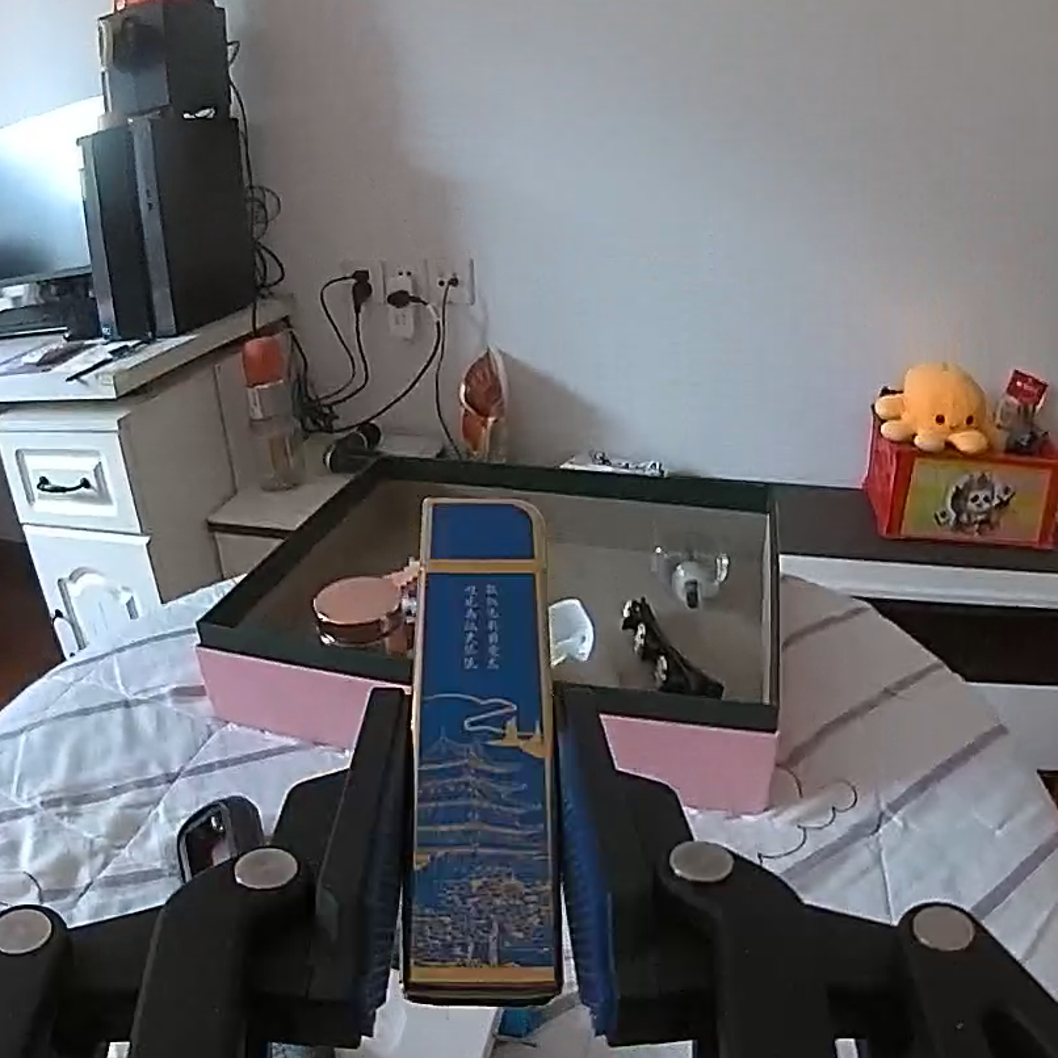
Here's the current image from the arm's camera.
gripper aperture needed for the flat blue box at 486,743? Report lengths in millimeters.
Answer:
18 mm
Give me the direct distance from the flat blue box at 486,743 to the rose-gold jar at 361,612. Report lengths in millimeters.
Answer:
Estimated: 295 mm.
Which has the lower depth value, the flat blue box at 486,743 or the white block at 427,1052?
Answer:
The flat blue box is closest.
